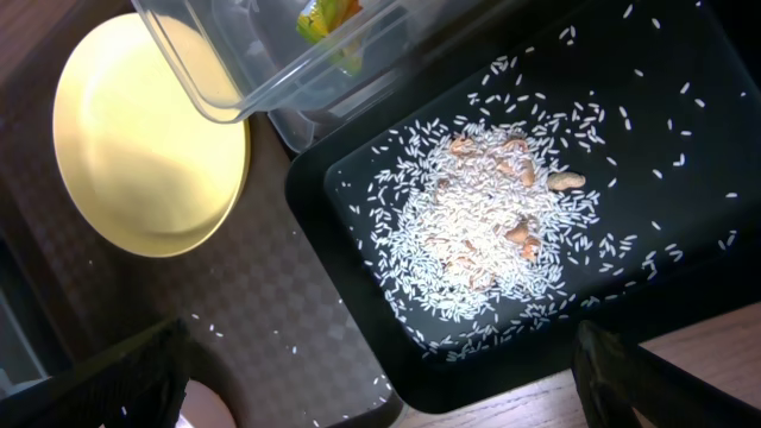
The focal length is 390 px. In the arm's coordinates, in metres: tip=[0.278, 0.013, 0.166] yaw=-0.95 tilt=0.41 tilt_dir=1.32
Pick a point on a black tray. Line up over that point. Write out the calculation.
Black tray: pixel (683, 52)
Spot straight below the gripper: (447, 234)
Error right in the picture ~ 0.127 m
Error up in the picture ~ 0.109 m
Picture right, in the arm's axes = (cos(yaw), sin(yaw)) = (cos(-0.95), sin(-0.95)) = (0.582, -0.813)
Picture up, in the arm's axes = (-sin(yaw), cos(yaw)) = (0.813, 0.582)
Move = error right * picture right + error up * picture up = 0.127 * (0.582, -0.813) + 0.109 * (0.813, 0.582) = (0.163, -0.040) m
New position = tip + move = (0.278, 0.013) + (0.163, -0.040) = (0.441, -0.027) m
Length of the move = sqrt(0.163**2 + (-0.040)**2) = 0.168 m
Lined up already (within 0.02 m)? 0.168 >= 0.02, so no
